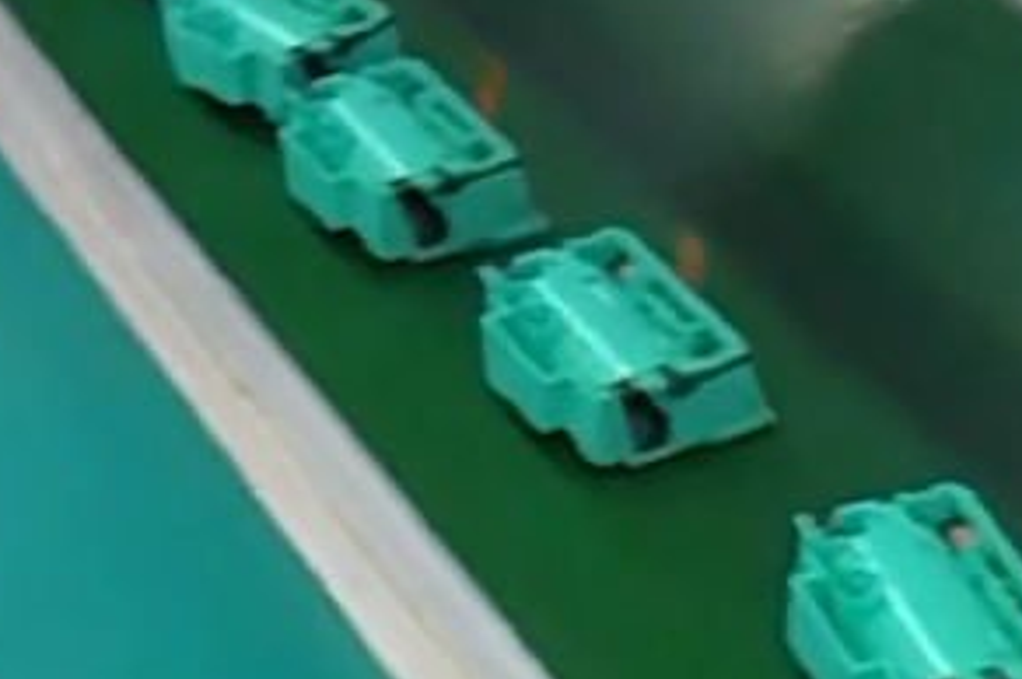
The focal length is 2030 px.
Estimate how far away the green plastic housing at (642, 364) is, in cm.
64.9
